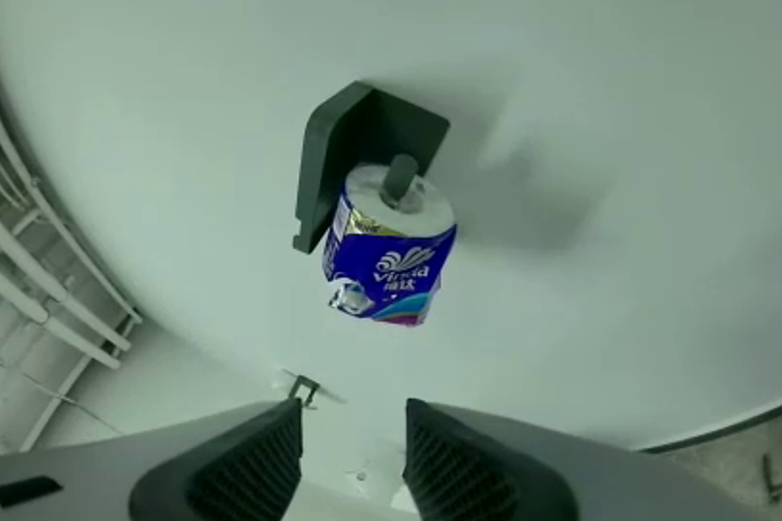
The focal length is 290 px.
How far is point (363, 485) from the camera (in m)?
1.544
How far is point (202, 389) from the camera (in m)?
2.003
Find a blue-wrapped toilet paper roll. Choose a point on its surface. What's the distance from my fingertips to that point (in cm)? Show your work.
Where the fingertips would meet: pixel (339, 392), depth ≈ 10.7 cm
Blue-wrapped toilet paper roll: pixel (384, 253), depth ≈ 21.7 cm
Ahead = object depth - fingertip depth = 21.7 - 10.7 = 11.0 cm
Right of the fingertips ≈ 2.7 cm
Down from the fingertips ≈ -5.5 cm
Distance = √(ahead² + right² + down²) = √(11.0² + 2.7² + (-5.5)²) = 12.6 cm
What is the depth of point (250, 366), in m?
1.578
